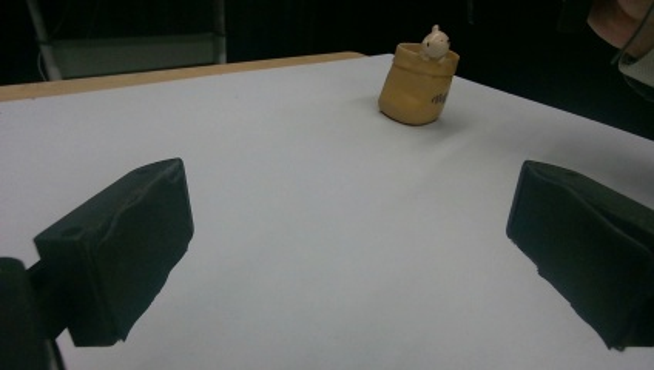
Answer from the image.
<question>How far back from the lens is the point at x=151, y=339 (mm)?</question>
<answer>Maybe 147 mm.</answer>
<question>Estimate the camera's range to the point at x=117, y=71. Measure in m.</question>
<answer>The depth is 1.567 m.</answer>
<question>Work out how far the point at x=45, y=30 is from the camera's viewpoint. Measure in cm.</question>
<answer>Somewhere near 126.1 cm.</answer>
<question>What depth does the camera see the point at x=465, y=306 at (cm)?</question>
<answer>Maybe 18.8 cm.</answer>
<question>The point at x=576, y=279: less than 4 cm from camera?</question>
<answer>no</answer>
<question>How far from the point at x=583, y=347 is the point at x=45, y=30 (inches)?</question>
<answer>Looks like 69.1 in.</answer>
